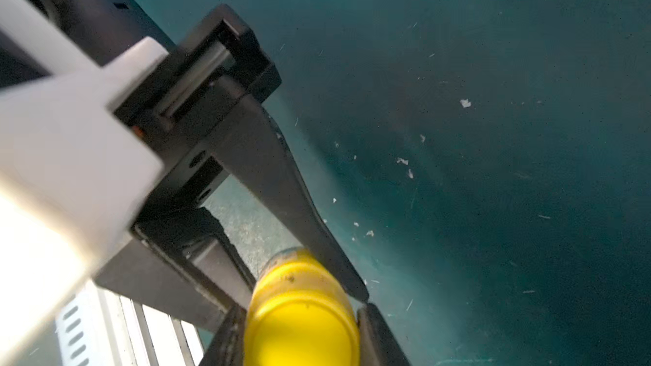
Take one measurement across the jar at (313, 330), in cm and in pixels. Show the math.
True size ≈ 3.0 cm
Opposite edges: (245, 330), (359, 330)
Apparent size = 359 - 245 = 114 px
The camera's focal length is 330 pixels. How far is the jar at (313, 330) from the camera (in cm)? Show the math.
Depth = focal length * true size / apparent size = 330 * 3.0 / 114 = 8.7 cm
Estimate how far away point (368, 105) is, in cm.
26.3
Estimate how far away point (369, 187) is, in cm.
24.5
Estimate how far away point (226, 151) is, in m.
0.104
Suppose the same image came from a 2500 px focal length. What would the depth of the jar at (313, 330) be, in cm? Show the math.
Depth = focal length * true size / apparent size = 2500 * 3.0 / 114 = 65.8 cm
